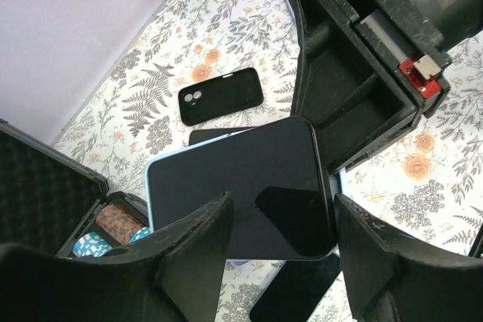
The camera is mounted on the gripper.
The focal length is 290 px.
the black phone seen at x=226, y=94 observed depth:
51.4 cm
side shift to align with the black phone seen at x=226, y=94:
Left by 10.1 cm
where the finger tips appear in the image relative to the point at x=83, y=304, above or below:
Above
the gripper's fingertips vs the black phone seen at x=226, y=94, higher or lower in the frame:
Lower
